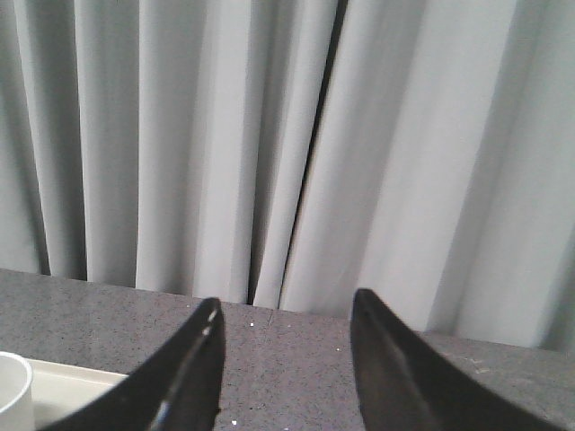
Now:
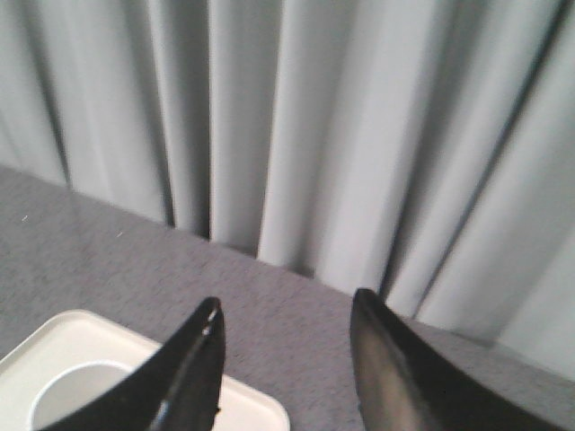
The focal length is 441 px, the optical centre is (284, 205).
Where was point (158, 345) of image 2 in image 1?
[38, 361]
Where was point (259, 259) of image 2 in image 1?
[137, 288]
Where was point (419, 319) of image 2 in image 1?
[282, 307]
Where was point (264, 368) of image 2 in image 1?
hidden
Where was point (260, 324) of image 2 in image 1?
[141, 333]
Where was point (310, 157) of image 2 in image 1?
[170, 182]
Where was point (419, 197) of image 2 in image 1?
[261, 200]
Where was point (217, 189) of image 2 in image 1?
[89, 227]
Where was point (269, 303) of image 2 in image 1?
[148, 317]
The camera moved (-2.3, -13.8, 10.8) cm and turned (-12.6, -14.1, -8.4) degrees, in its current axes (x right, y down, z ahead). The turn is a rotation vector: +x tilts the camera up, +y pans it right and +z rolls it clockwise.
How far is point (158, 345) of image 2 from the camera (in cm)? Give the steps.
Same point in image 1: (38, 361)
Lens distortion: small
With the camera's turn undone = (38, 361) rotated by (12.6, 14.1, 8.4) degrees = (162, 224)
Disparity in y = 224 − 345 = -121 px
Pixels from centre = 224 − 205 = 19 px
Depth = (focal length × move down − pixels from centre × move ahead) / disparity = (441 × (-13.8) − 19 × 10.8) / (-121) = (-6085.8 − 205.2) / (-121) = -6291 / (-121) = 52.0 cm
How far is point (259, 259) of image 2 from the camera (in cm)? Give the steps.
Same point in image 1: (137, 288)
Lens distortion: small
With the camera's turn undone = (137, 288) rotated by (12.6, 14.1, 8.4) degrees = (249, 175)
Disparity in y = 175 − 259 = -84 px
Pixels from centre = 175 − 205 = -30 px
Depth = (focal length × move down − pixels from centre × move ahead) / disparity = (441 × (-13.8) − (-30) × 10.8) / (-84) = (-6085.8 − (-324)) / (-84) = -5761.8 / (-84) = 68.6 cm
